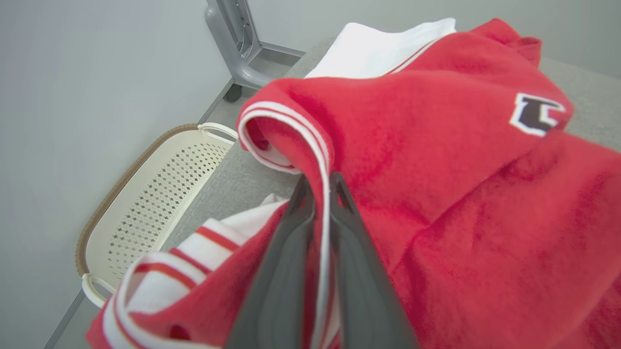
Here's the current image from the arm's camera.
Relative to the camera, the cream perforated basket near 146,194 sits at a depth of 17.1in.
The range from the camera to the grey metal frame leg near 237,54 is 22.0in.
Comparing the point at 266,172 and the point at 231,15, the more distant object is the point at 231,15.
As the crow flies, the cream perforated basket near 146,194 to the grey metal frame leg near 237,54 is 14.5in.
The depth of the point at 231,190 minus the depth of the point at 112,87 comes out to -7.6in.
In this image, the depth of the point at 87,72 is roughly 12.5in.
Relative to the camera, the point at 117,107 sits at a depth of 14.7in.
